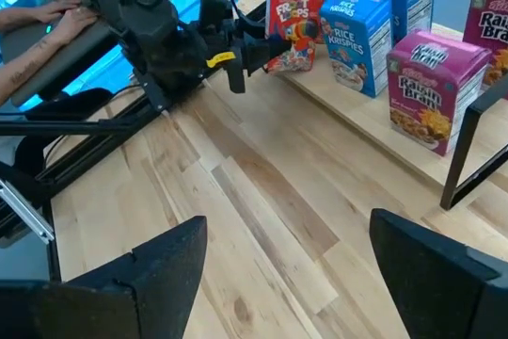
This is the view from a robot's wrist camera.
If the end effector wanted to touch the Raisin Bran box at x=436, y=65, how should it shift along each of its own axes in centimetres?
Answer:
Right by 14.4 cm; up by 4.8 cm; forward by 18.2 cm.
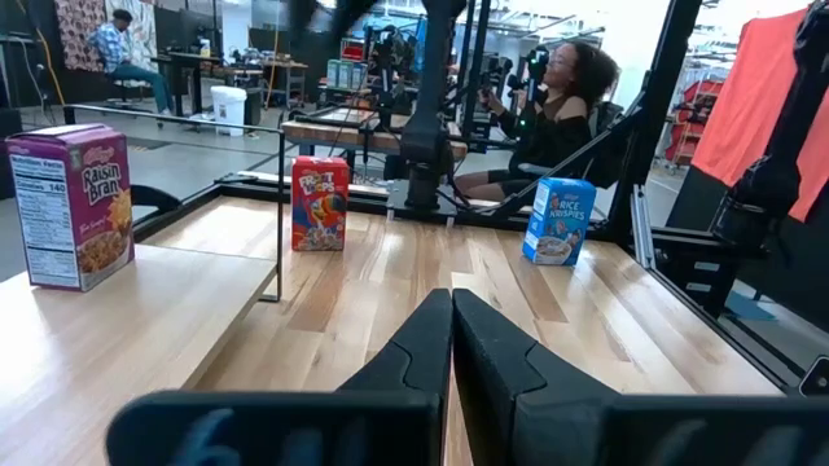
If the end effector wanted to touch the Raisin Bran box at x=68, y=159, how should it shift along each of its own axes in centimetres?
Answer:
Left by 27.1 cm; up by 0.4 cm; forward by 21.2 cm.
